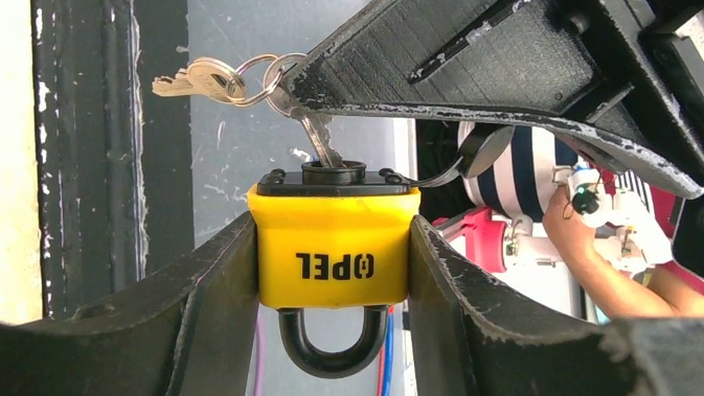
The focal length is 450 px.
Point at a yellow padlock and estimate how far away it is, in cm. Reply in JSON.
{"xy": [332, 213], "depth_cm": 12.4}
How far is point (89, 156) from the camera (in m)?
0.298
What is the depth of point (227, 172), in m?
0.400
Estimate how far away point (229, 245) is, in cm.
10.9
